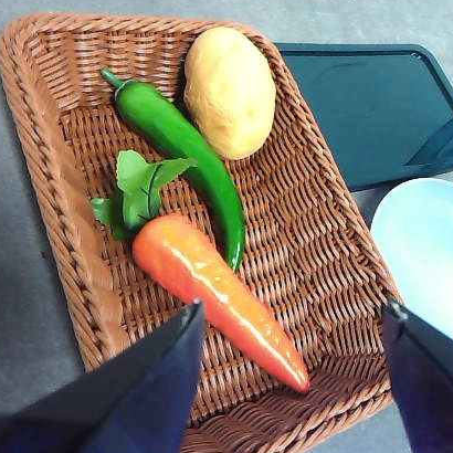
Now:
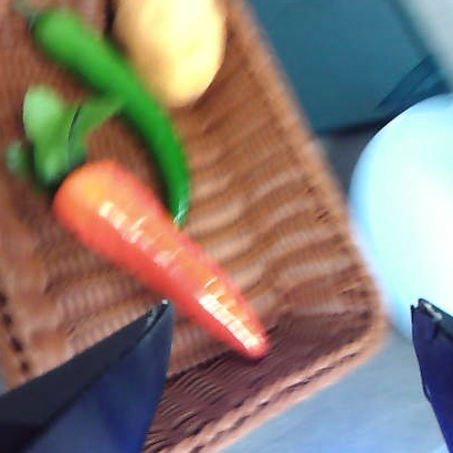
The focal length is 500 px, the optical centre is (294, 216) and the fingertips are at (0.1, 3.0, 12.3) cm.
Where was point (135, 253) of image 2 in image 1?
[199, 291]
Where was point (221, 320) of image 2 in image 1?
[271, 355]
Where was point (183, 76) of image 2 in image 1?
[243, 137]
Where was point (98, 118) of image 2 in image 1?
[173, 172]
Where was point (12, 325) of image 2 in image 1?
[103, 348]
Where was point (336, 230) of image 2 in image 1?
[376, 273]
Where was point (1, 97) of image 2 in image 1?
[90, 154]
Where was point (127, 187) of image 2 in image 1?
[193, 235]
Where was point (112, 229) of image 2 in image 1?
[180, 269]
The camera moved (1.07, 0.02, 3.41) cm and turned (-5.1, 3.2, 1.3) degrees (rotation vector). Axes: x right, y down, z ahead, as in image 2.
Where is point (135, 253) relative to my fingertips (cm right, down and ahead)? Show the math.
Match in image 1: (199, 291)
Lens distortion: small
With the camera's turn undone = (199, 291) rotated by (5.1, -3.2, -1.3) degrees = (172, 249)
Shift in x = 172 − 135 = 37 px
Pixels from centre = 172 − 294 = -122 px
Depth = (focal length × move right − pixels from centre × move ahead) ÷ shift = (500 × 1.07 − (-122) × 3.41) ÷ 37 = (535 − (-416.02)) ÷ 37 = 951.02 ÷ 37 = 25.7 cm
Right of the camera = (x − centre x) × depth ÷ focal length = (135 − 294) × 25.7 ÷ 500 = -8.2 cm
Down from the camera = (y − centre y) × depth ÷ focal length = (253 − 216) × 25.7 ÷ 500 = 1.9 cm
Offset = (right, down, depth) − fingertips = (-8.2, 1.9, 25.7) − (0.1, 3.0, 12.3) = (-8.3, -1.1, 13.4) cm
Would closing now pinch that exact spot? no
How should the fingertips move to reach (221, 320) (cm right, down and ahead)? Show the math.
Match in image 1: (271, 355)
Lens distortion: small
With the camera's turn undone = (271, 355) rotated by (5.1, -3.2, -1.3) degrees = (246, 309)
Shift in x = 246 − 221 = 25 px
Pixels from centre = 246 − 294 = -48 px
Depth = (focal length × move right − pixels from centre × move ahead) ÷ shift = (500 × 1.07 − (-48) × 3.41) ÷ 25 = (535 − (-163.68)) ÷ 25 = 698.68 ÷ 25 = 27.9 cm
Right of the camera = (x − centre x) × depth ÷ focal length = (221 − 294) × 27.9 ÷ 500 = -4.1 cm
Down from the camera = (y − centre y) × depth ÷ focal length = (320 − 216) × 27.9 ÷ 500 = 5.8 cm
Offset = (right, down, depth) − fingertips = (-4.1, 5.8, 27.9) − (0.1, 3.0, 12.3) = (-4.2, 2.8, 15.6) cm
Would closing now pinch that exact spot? no
